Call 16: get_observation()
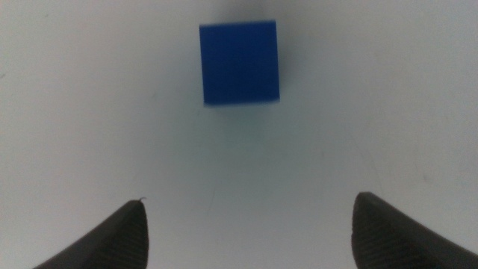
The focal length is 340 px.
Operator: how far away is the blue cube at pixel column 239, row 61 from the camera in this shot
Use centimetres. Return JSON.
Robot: {"answer_cm": 21.6}
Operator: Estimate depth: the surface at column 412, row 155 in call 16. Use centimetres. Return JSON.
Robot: {"answer_cm": 27.1}
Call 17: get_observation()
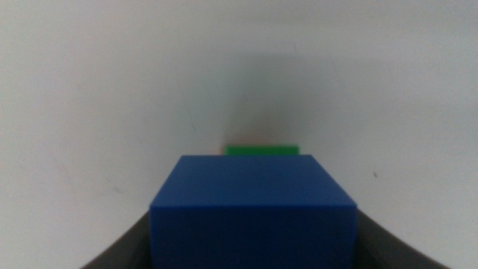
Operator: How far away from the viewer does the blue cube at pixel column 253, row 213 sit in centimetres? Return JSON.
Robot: {"answer_cm": 9.8}
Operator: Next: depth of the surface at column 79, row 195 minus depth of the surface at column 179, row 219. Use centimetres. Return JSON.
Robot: {"answer_cm": 20.8}
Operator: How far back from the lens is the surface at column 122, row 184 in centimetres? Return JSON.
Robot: {"answer_cm": 30.7}
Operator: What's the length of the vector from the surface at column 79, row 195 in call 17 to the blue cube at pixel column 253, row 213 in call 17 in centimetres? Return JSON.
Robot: {"answer_cm": 25.7}
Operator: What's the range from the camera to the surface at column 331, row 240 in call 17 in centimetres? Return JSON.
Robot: {"answer_cm": 10.5}
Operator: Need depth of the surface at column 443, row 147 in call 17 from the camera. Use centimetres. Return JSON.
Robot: {"answer_cm": 32.3}
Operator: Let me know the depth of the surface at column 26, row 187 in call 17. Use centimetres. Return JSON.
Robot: {"answer_cm": 30.3}
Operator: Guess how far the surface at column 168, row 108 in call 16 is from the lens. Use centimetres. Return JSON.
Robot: {"answer_cm": 27.1}
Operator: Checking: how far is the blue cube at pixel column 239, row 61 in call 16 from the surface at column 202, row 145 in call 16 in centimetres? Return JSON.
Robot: {"answer_cm": 8.6}
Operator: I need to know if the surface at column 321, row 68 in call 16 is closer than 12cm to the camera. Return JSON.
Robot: {"answer": false}
